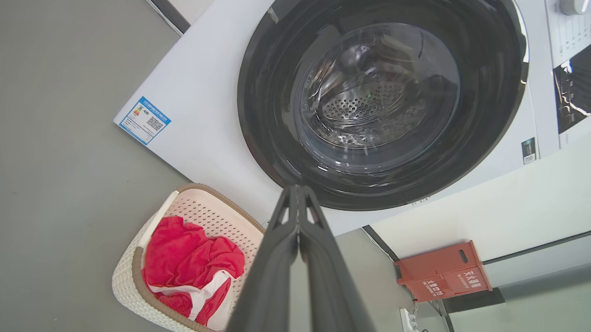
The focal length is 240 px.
**Question:** Depth reading at the red box seen at (442, 271)?
**Answer:** Approx. 165.9 cm.

**Question:** Estimate how far from the lens the spot at pixel (434, 269) is.
**Answer:** Approx. 170.0 cm.

**Question:** In this picture, how far from the camera is the spot at pixel (97, 17)?
**Answer:** Approx. 64.9 cm.

**Question:** How far back from the lens is the basket seen at (130, 286)?
**Answer:** Approx. 35.0 cm.

**Question:** What is the range offset of the spot at pixel (172, 253) behind the spot at pixel (50, 238)?
**Answer:** Approx. 11.5 cm.

